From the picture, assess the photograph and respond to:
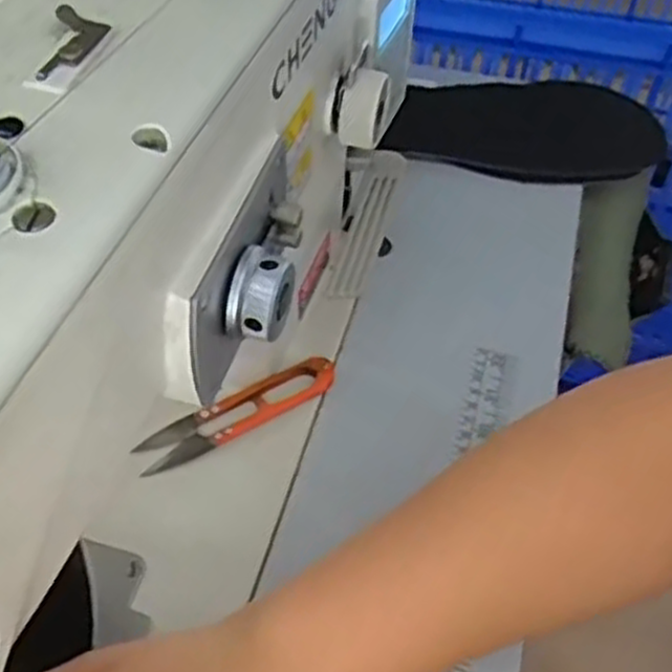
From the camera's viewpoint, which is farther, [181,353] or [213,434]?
[213,434]

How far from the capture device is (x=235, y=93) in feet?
0.985

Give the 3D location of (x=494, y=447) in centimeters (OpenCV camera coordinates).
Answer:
(6.1, 4.3, 32.9)

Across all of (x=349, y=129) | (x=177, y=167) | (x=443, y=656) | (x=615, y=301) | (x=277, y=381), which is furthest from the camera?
(x=615, y=301)

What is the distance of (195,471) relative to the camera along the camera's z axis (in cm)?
43.7

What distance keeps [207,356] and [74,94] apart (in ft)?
0.379

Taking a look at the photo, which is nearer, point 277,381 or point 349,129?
point 349,129

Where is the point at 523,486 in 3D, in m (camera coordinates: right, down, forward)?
(0.068, 0.054, 0.308)

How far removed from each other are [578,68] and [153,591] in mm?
531

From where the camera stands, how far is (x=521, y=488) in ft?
1.008

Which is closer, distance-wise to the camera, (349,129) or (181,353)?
(181,353)

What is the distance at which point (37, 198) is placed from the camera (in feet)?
0.769

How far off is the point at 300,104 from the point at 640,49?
0.379 m

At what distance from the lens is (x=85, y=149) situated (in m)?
0.249

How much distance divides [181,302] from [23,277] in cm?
8.3

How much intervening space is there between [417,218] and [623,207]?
6.09 inches

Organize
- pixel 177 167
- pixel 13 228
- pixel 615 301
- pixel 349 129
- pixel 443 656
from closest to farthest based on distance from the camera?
pixel 13 228
pixel 177 167
pixel 443 656
pixel 349 129
pixel 615 301

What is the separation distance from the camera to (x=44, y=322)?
0.210 meters

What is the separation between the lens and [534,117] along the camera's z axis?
638mm

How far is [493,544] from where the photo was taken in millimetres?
304

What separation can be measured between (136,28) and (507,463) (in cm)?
20.8

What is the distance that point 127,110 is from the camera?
26.3 cm

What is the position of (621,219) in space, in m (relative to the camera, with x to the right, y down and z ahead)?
(0.203, -0.083, 0.603)
